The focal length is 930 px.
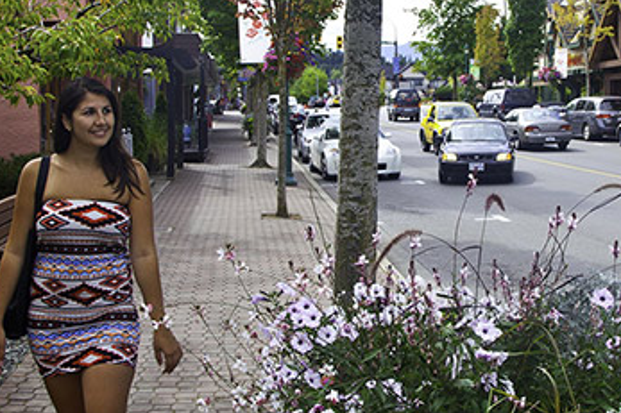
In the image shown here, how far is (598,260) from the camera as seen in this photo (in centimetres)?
1061

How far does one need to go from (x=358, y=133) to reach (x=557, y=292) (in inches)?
58.4

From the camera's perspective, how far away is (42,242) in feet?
12.1

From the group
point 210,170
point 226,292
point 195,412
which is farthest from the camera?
point 210,170

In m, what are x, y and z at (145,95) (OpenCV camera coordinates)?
(-5.51, -3.80, 32.32)

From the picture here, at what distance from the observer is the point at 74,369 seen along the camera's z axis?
3.65m

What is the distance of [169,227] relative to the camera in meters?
13.9

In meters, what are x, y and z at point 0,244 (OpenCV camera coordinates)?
(-2.55, 0.30, 8.15)

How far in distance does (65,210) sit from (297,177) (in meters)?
20.0

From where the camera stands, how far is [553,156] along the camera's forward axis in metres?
28.1

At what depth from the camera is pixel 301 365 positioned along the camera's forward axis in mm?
3727

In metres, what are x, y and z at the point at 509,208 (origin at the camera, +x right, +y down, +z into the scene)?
(3.38, 0.03, 15.60)

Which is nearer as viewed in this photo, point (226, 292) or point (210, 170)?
point (226, 292)

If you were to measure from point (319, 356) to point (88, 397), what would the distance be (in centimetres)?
86

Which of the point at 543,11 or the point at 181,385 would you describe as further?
the point at 543,11

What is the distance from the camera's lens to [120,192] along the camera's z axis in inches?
147

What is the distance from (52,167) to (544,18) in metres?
61.9

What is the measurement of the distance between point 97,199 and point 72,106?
38 centimetres

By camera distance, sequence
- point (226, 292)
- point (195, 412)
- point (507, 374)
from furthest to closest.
point (226, 292)
point (195, 412)
point (507, 374)

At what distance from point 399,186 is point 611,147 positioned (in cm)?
1522

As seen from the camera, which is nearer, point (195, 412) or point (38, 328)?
point (38, 328)

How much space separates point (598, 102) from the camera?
123 ft

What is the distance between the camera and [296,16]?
60.3ft
